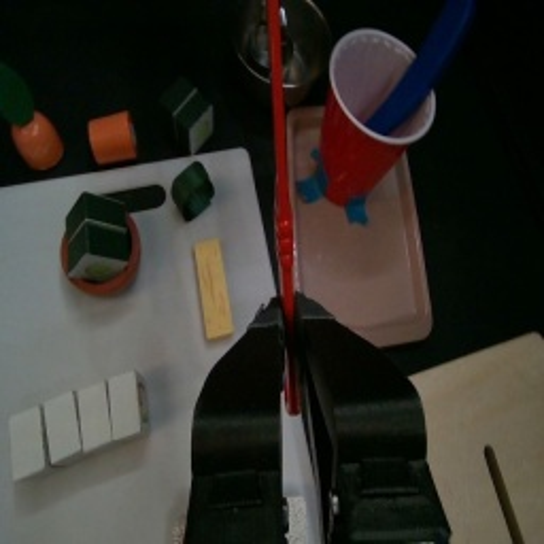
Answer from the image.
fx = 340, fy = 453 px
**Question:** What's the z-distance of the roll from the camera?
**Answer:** ~9.9 inches

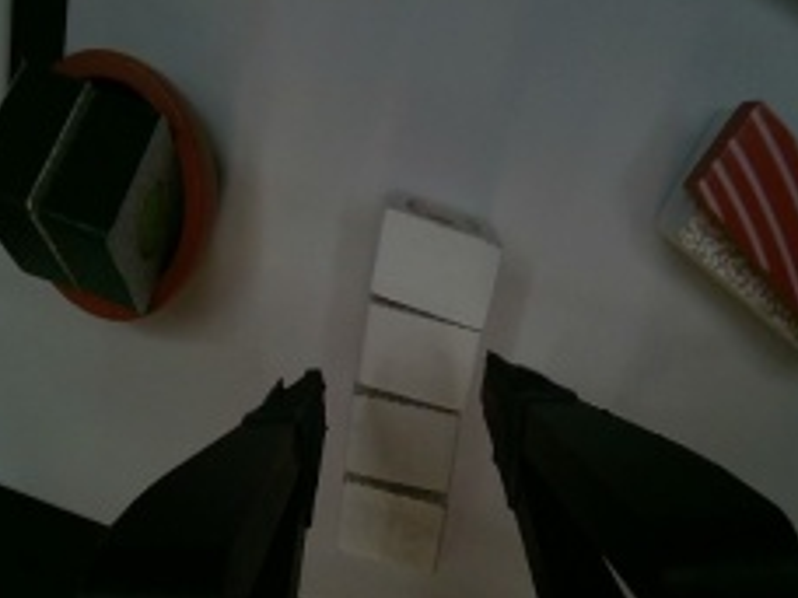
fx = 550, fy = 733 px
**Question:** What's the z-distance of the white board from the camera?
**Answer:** ~8.0 inches

